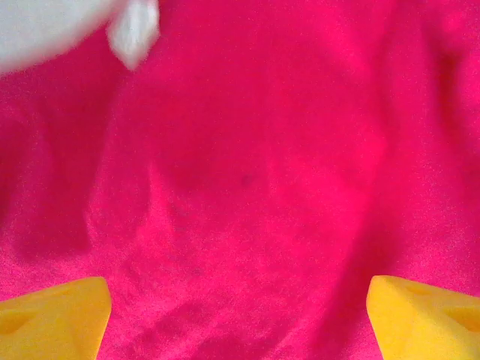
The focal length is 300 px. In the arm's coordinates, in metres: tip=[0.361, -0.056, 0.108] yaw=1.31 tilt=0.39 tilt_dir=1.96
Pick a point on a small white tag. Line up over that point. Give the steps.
Small white tag: at (133, 33)
Where the gripper would land: (191, 209)
Gap right in the image ≈ -0.025 m
Gap up in the image ≈ 0.097 m
Image right, in the arm's axes = (cos(yaw), sin(yaw)) = (cos(1.31), sin(1.31)) = (0.258, 0.966)
Image up, in the arm's axes = (-sin(yaw), cos(yaw)) = (-0.966, 0.258)
Move = gap right · image right + gap up · image up = -0.025 · (0.258, 0.966) + 0.097 · (-0.966, 0.258) = (-0.100, 0.001) m
Target = tip + move = (0.361, -0.056) + (-0.100, 0.001) = (0.261, -0.055) m
Length of the move = √((-0.100)² + 0.001²) = 0.100 m
Lined up to begin with (within 0.02 m)? 0.100 ≥ 0.02, so no
